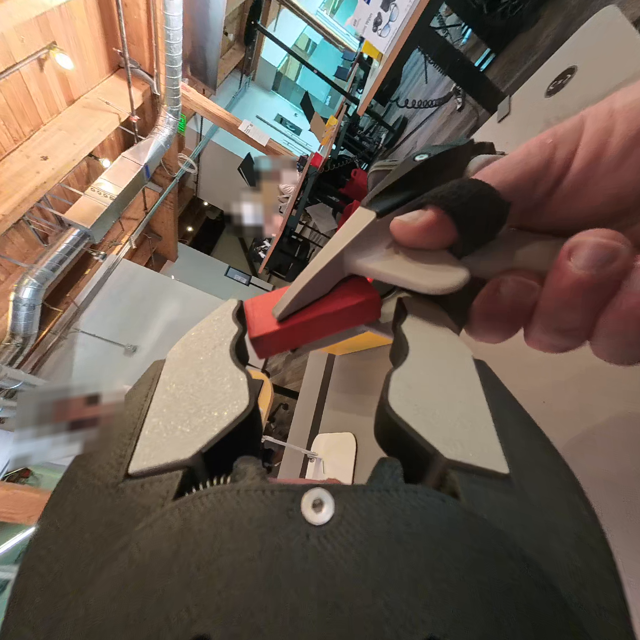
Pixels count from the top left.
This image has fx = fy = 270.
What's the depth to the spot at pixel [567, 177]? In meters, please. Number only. 0.105
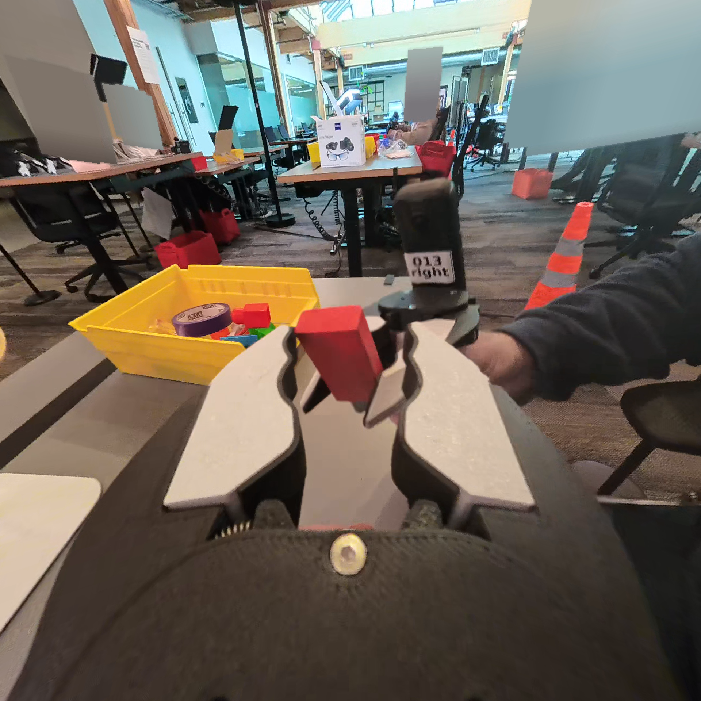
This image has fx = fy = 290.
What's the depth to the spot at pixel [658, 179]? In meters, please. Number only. 1.682
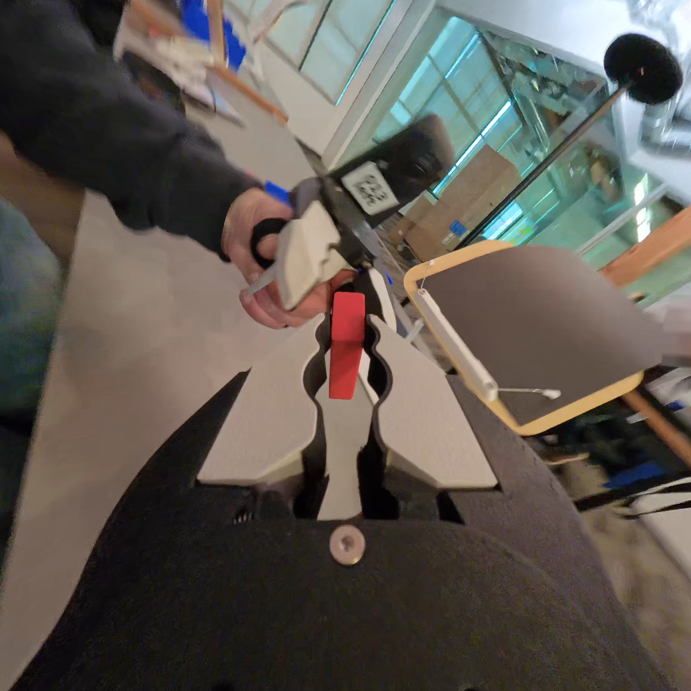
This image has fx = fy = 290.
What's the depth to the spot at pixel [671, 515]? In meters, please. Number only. 3.037
